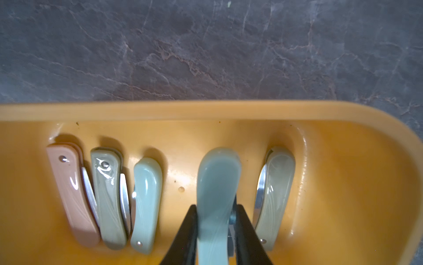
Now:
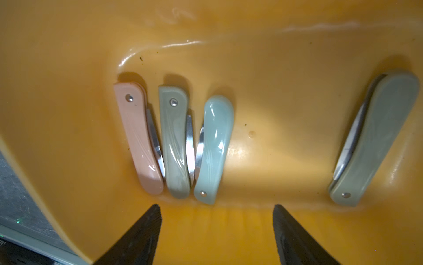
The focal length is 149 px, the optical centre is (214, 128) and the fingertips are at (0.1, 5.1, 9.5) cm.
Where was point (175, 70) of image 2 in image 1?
[108, 135]
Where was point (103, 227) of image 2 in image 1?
out of view
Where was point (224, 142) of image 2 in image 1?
[154, 198]
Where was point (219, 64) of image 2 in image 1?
[147, 132]
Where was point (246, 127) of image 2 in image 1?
[175, 184]
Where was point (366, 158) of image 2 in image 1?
[272, 212]
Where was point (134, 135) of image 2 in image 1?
[68, 191]
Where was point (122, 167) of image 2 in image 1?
[56, 221]
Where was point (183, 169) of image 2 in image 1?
[118, 221]
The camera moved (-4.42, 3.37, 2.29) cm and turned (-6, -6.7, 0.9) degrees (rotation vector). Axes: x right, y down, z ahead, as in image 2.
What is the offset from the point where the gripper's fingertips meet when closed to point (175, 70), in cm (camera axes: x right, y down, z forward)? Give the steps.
Same point in image 1: (108, 135)
Lens distortion: small, but non-square pixels can throw off triangulation
Depth ≈ 11.2 cm
Right of the camera ≈ -2.9 cm
Down from the camera ≈ -4.0 cm
Offset = (right, down, depth) - fingertips = (-2.9, -4.0, 11.2) - (0.1, 5.1, 9.5) = (-3.0, -9.1, 1.7) cm
Between the fingers? no
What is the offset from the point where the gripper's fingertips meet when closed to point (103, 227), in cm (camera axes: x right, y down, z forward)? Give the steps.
Same point in image 1: out of view, so can't triangulate
Depth ≈ 11.9 cm
Right of the camera ≈ -8.9 cm
Down from the camera ≈ 7.4 cm
Offset = (right, down, depth) - fingertips = (-8.9, 7.4, 11.9) - (0.1, 5.1, 9.5) = (-9.0, 2.3, 2.4) cm
Between the fingers? no
